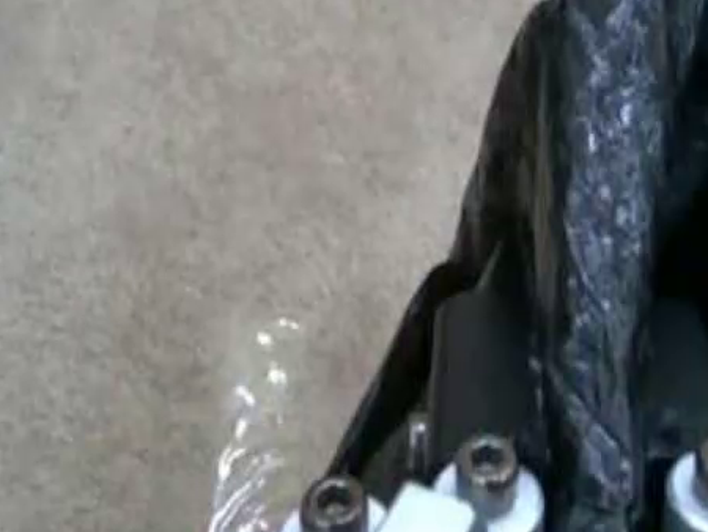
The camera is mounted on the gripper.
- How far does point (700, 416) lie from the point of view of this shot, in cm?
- 9.5 cm
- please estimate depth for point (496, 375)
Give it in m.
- 0.104 m
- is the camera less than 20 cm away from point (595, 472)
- yes
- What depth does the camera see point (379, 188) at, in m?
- 0.536 m
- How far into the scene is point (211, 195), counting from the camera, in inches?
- 19.5 in
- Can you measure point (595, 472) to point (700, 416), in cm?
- 1.9 cm
